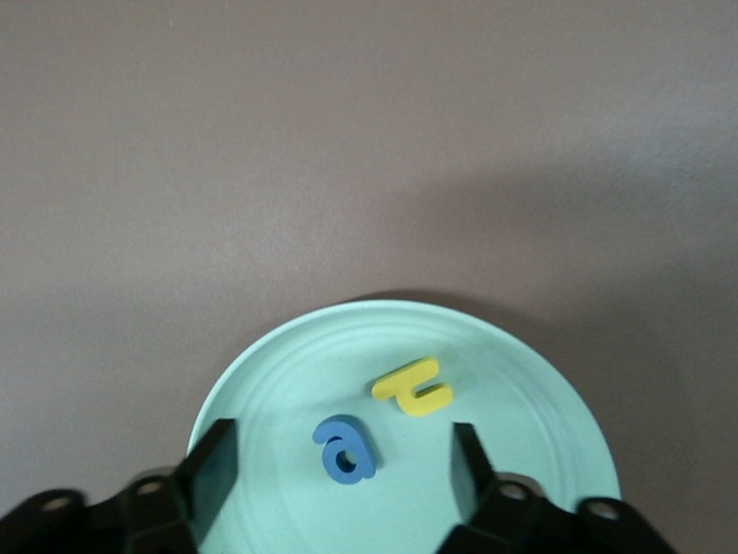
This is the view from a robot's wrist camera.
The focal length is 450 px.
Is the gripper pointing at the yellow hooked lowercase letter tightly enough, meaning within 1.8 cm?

nope

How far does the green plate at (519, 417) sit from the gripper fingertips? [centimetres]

around 9.2 cm

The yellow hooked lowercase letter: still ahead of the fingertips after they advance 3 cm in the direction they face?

yep

